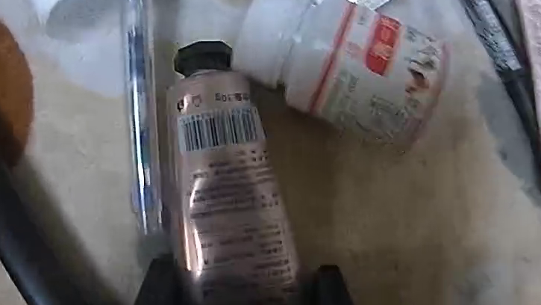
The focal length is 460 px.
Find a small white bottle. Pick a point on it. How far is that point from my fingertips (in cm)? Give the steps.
Where the fingertips would meet: at (245, 273), depth ≈ 13.1 cm
Small white bottle: at (347, 65), depth ≈ 11.1 cm
Ahead = object depth - fingertip depth = 11.1 - 13.1 = -2.0 cm
Right of the fingertips ≈ 2.5 cm
Down from the fingertips ≈ -5.7 cm
Total distance = √(ahead² + right² + down²) = √((-2.0)² + 2.5² + (-5.7)²) = 6.5 cm
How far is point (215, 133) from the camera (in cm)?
11.7
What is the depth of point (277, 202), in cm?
11.5
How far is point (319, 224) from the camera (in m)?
0.13
